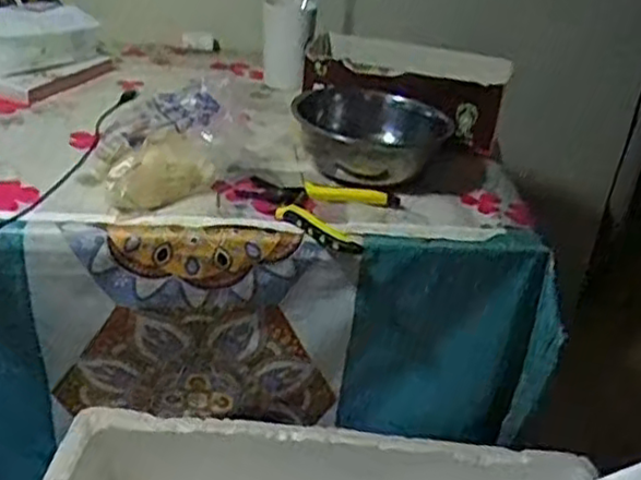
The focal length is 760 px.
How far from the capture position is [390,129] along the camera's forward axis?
0.896 meters

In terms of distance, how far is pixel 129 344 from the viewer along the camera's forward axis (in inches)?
31.41

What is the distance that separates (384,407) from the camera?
0.902m

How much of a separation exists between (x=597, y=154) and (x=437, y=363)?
467 millimetres

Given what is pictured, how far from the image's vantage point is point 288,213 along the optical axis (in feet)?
2.519

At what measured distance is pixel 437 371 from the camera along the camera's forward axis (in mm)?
881

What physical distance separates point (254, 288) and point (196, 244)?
78 mm

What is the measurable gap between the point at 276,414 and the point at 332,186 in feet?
0.894

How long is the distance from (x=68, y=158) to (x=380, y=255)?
373 millimetres

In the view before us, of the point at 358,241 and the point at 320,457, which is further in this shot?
the point at 320,457

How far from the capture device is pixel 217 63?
3.665 ft

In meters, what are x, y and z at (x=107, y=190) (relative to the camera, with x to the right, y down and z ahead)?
(-0.201, -0.047, 0.723)

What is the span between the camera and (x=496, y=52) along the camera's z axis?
0.959m

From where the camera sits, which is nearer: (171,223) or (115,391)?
(171,223)

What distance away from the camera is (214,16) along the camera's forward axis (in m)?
1.152

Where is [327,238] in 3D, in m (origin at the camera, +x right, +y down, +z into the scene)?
(0.006, -0.002, 0.733)

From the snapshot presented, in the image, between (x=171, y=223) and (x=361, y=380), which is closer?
(x=171, y=223)

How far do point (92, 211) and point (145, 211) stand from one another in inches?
2.04

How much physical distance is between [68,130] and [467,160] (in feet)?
1.566

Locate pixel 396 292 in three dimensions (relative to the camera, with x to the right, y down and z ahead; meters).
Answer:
(0.080, 0.056, 0.799)

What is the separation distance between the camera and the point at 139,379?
2.730 ft
